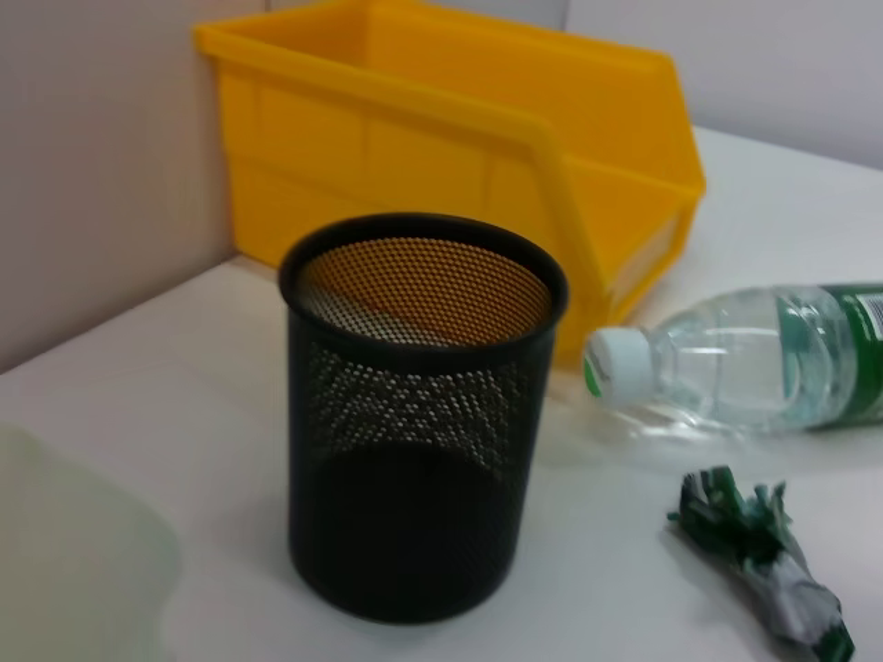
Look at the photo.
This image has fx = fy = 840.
Where should a robot be, right or left of the bottle at 770,359, to push it away from the side edge of the picture it's nearest?
A: left
B: right
B: right
Would the test x > width / 2 evaluate to true for the bottle at 770,359?
A: no
B: yes
B: yes
